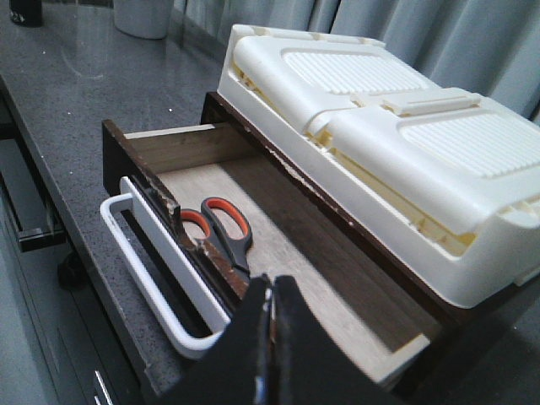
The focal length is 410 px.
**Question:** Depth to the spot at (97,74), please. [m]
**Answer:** 0.861

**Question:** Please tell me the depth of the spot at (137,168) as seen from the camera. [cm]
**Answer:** 34.2

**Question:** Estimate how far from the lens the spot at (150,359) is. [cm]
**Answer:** 40.6

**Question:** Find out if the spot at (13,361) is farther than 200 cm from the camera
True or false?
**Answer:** False.

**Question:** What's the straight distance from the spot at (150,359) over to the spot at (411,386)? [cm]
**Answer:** 24.4

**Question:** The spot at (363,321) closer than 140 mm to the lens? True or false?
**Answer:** False.

